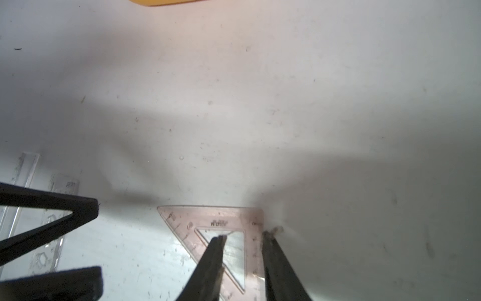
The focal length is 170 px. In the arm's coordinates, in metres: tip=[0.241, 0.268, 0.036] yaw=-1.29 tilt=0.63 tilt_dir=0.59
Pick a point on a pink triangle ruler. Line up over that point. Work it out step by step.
Pink triangle ruler: pixel (216, 217)
Spot straight below the gripper: (249, 230)
Offset right in the picture ≈ -0.025 m
Offset up in the picture ≈ 0.006 m
Picture right, in the arm's axes = (cos(yaw), sin(yaw)) = (cos(-1.29), sin(-1.29)) = (0.277, -0.961)
Picture up, in the arm's axes = (-sin(yaw), cos(yaw)) = (0.961, 0.277)
Move = offset right × picture right + offset up × picture up = -0.025 × (0.277, -0.961) + 0.006 × (0.961, 0.277) = (-0.001, 0.026) m
New position = tip + move = (0.241, 0.268) + (-0.001, 0.026) = (0.240, 0.294) m
Distance to move = √((-0.001)² + 0.026²) = 0.026 m
Lined up before the move (within 0.02 m)? 0.026 ≥ 0.02, so no
